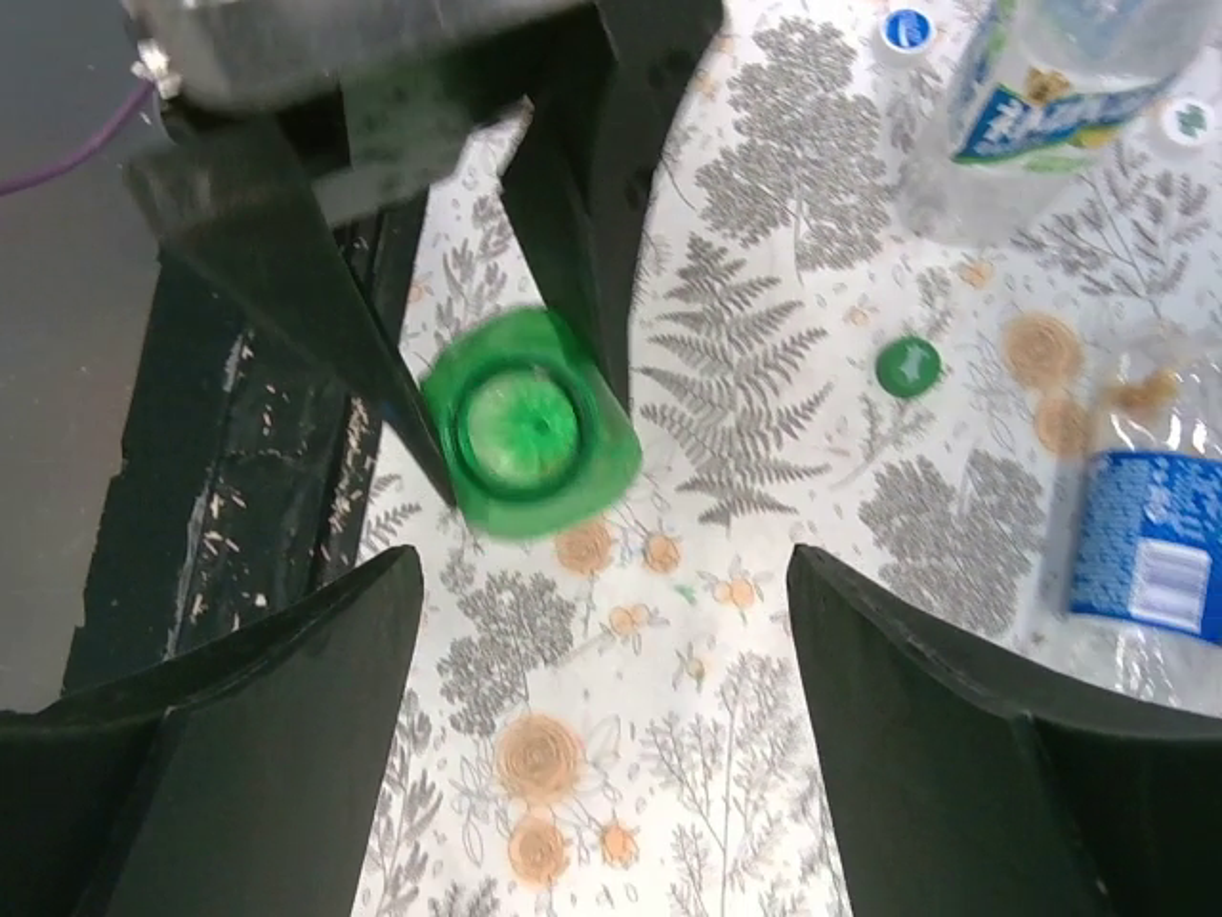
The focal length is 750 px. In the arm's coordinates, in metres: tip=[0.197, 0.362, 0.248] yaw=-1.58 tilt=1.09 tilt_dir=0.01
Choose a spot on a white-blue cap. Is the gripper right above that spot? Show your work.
White-blue cap: pixel (905, 37)
Going straight down, the gripper lands at: (629, 605)
Error right in the picture ≈ 0.152 m
Error up in the picture ≈ 0.301 m
Picture right, in the arm's axes = (cos(yaw), sin(yaw)) = (cos(-1.58), sin(-1.58)) = (-0.009, -1.000)
Picture up, in the arm's axes = (-sin(yaw), cos(yaw)) = (1.000, -0.009)
Move = error right × picture right + error up × picture up = 0.152 × (-0.009, -1.000) + 0.301 × (1.000, -0.009) = (0.300, -0.155) m
Target = tip + move = (0.197, 0.362) + (0.300, -0.155) = (0.497, 0.207) m
Length of the move = √(0.300² + (-0.155)²) = 0.338 m
Lined up (within 0.02 m)? 0.338 ≥ 0.02, so no
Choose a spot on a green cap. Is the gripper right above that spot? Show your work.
Green cap: pixel (905, 367)
Going straight down, the gripper lands at: (629, 605)
Error right in the picture ≈ 0.139 m
Error up in the picture ≈ 0.115 m
Picture right, in the arm's axes = (cos(yaw), sin(yaw)) = (cos(-1.58), sin(-1.58)) = (-0.009, -1.000)
Picture up, in the arm's axes = (-sin(yaw), cos(yaw)) = (1.000, -0.009)
Move = error right × picture right + error up × picture up = 0.139 × (-0.009, -1.000) + 0.115 × (1.000, -0.009) = (0.114, -0.140) m
Target = tip + move = (0.197, 0.362) + (0.114, -0.140) = (0.311, 0.222) m
Length of the move = √(0.114² + (-0.140)²) = 0.181 m
Lined up (within 0.02 m)? 0.181 ≥ 0.02, so no
